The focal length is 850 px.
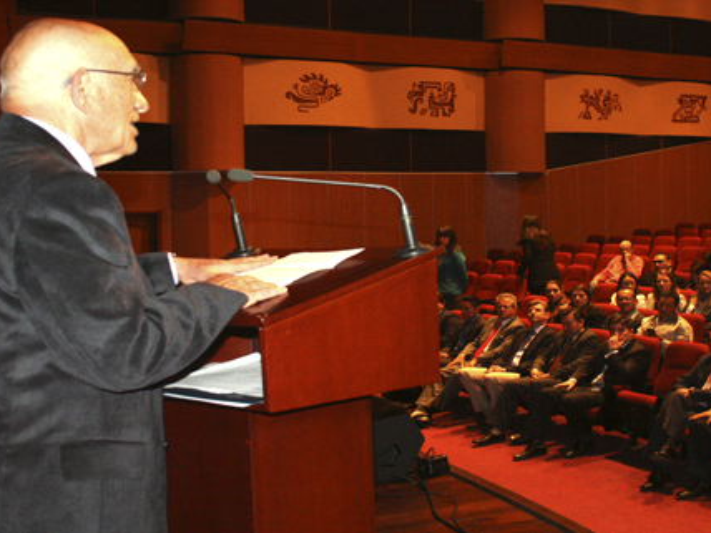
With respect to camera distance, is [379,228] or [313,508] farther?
[379,228]

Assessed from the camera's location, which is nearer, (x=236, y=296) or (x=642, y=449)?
(x=236, y=296)

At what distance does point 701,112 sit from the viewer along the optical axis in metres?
12.9

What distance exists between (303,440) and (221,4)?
29.7ft

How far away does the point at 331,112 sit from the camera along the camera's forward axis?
1074 centimetres

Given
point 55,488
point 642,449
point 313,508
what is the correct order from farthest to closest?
1. point 642,449
2. point 313,508
3. point 55,488

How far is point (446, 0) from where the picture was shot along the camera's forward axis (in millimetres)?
11233

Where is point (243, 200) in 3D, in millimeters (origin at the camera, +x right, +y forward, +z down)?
(-1365, 10612, -816)

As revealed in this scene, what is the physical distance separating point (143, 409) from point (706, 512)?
3.78m

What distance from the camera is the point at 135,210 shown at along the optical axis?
10.2 meters

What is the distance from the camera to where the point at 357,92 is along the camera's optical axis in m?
10.9

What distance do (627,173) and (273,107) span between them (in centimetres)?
561

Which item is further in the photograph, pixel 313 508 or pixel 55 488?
pixel 313 508

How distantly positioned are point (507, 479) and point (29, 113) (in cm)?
416

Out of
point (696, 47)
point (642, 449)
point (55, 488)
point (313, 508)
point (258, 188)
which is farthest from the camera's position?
point (696, 47)

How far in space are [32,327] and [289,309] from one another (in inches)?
13.6

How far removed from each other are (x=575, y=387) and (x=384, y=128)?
639cm

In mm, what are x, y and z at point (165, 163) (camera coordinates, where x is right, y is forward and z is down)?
(-2239, 10336, -1221)

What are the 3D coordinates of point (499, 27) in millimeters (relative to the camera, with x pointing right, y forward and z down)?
(1921, 11234, -3201)

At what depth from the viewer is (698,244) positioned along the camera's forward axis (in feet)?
33.0

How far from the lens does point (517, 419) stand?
6298 mm

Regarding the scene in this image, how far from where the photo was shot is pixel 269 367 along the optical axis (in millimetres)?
1247

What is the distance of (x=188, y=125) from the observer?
1005 cm
